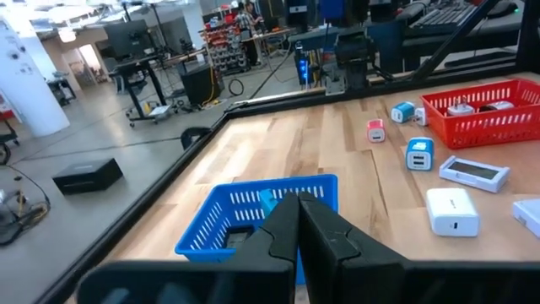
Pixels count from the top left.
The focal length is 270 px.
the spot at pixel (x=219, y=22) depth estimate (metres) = 4.6
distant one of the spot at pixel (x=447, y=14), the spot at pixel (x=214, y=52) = spot at pixel (x=214, y=52)
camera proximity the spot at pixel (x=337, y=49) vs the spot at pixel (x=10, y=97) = spot at pixel (x=337, y=49)
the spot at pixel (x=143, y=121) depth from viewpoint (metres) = 4.4
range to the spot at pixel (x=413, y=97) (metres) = 0.6
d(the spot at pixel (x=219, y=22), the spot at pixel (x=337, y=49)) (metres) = 4.6
